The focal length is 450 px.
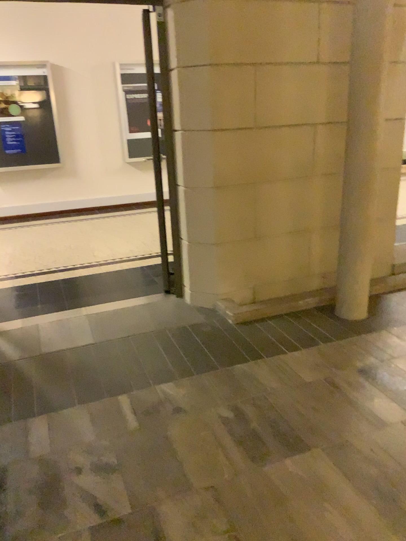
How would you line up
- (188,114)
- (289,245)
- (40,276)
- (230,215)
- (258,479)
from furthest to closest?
(40,276) > (289,245) > (230,215) > (188,114) > (258,479)

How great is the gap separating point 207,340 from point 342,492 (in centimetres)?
135

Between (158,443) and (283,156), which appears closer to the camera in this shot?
(158,443)

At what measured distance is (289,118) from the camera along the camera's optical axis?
3193mm

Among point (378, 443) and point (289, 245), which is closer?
point (378, 443)

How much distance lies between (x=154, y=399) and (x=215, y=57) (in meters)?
2.14

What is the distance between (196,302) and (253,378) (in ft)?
3.43

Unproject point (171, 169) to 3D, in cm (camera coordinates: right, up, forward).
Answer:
(-23, 71, 335)

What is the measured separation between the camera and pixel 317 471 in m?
1.86

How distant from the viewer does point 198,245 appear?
3.32m

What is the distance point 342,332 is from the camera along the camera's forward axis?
9.82ft

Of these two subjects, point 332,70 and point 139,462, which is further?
point 332,70

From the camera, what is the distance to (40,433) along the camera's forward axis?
2.13 m

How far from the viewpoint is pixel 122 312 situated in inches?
133

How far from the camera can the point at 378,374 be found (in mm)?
2508

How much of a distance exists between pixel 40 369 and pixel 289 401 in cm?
146

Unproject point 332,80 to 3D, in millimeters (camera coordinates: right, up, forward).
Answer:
(936, 1329, 3229)

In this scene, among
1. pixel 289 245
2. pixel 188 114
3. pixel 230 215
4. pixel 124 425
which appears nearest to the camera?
pixel 124 425

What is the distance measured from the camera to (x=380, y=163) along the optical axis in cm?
288

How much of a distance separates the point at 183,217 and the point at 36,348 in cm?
136

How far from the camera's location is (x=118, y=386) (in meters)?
2.48

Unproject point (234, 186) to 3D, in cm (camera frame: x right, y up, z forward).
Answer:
(23, 56, 320)

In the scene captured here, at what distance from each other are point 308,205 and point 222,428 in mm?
1973
